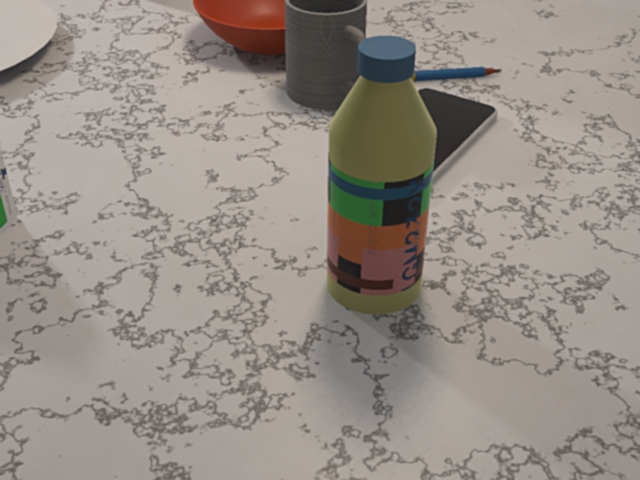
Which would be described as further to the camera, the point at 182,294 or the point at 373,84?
the point at 182,294

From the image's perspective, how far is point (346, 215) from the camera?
0.480 m

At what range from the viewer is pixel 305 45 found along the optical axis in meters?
0.692

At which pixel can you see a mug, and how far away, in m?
[323, 50], 0.690 m

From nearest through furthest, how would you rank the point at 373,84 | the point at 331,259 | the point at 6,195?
the point at 373,84 → the point at 331,259 → the point at 6,195

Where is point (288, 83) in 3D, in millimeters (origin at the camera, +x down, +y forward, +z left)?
(-134, 731, 27)

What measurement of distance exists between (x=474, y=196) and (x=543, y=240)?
0.065 metres

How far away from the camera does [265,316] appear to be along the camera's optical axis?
51.3 cm

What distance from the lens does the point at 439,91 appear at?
732 mm

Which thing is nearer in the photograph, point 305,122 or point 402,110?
point 402,110

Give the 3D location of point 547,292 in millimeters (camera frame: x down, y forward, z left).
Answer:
(33, 532, -141)

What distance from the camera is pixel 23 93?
74.2 centimetres

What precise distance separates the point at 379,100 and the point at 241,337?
0.159m

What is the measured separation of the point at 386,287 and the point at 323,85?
261 millimetres

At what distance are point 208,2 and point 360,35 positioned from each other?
0.743 feet

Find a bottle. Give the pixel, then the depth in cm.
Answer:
(379, 183), 45.9 cm

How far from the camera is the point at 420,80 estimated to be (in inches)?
30.03

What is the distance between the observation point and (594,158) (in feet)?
2.169

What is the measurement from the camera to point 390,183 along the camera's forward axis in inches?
18.06
